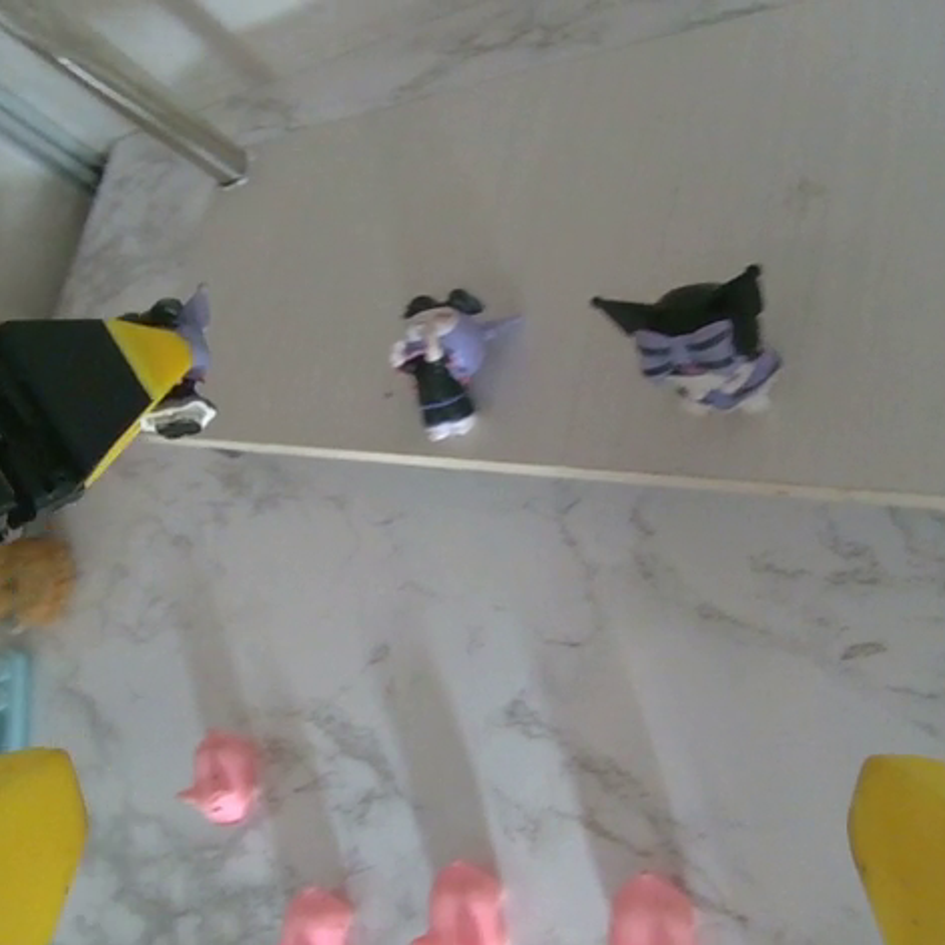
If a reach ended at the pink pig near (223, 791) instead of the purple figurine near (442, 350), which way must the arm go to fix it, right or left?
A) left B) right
B

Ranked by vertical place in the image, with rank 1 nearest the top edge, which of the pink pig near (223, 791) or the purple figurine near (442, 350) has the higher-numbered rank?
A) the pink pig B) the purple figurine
A

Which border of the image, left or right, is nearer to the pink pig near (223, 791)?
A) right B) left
B

